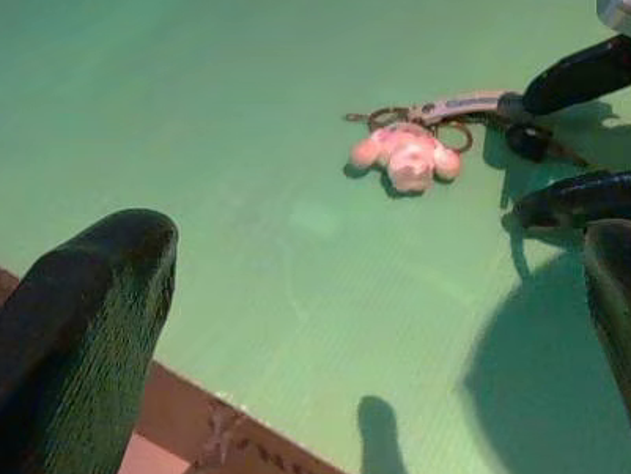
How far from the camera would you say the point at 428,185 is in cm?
31.4

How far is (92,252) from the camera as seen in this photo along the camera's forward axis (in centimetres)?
8.0

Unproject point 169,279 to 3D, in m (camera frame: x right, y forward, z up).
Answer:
(-0.023, 0.104, -0.007)

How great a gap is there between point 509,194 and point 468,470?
13.5 centimetres

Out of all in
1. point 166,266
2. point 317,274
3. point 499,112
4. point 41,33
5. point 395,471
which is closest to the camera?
point 166,266

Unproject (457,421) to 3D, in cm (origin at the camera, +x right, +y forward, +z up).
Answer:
(5.5, 25.0, -7.1)

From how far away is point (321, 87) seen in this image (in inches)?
14.24

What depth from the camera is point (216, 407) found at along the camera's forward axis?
0.262 m

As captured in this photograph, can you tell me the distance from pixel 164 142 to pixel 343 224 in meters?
0.110

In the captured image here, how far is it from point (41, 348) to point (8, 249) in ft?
0.873

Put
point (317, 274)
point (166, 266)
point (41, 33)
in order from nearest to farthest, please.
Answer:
point (166, 266)
point (317, 274)
point (41, 33)

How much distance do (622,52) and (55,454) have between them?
271 mm

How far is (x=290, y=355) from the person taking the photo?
0.877ft

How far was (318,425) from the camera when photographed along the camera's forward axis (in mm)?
250

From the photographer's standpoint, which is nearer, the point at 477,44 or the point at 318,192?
the point at 318,192

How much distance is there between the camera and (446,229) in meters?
0.302

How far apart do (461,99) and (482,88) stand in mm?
24

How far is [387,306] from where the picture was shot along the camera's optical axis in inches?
10.99

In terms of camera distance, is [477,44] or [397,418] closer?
[397,418]

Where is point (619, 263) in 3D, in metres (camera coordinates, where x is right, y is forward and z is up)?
(0.043, 0.089, -0.004)

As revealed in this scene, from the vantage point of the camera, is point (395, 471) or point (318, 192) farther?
point (318, 192)

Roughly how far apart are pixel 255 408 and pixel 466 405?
0.082 metres

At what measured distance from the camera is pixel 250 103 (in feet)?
1.170
